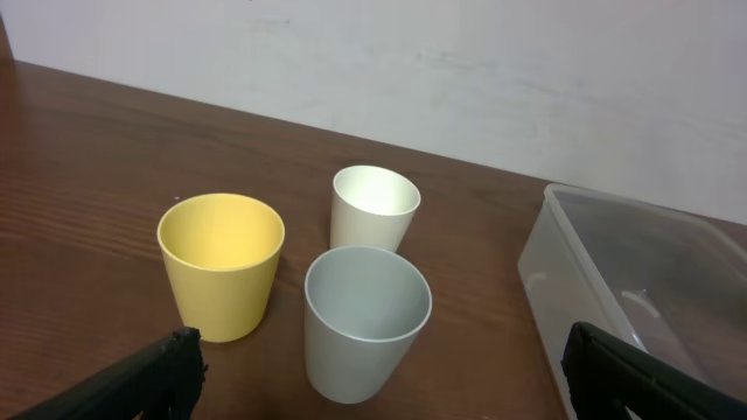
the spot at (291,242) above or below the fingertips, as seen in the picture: above
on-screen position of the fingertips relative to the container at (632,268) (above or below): below
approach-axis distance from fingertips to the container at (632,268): 10.7 inches
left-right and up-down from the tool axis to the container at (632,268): 11.0 inches right, 6.5 inches down
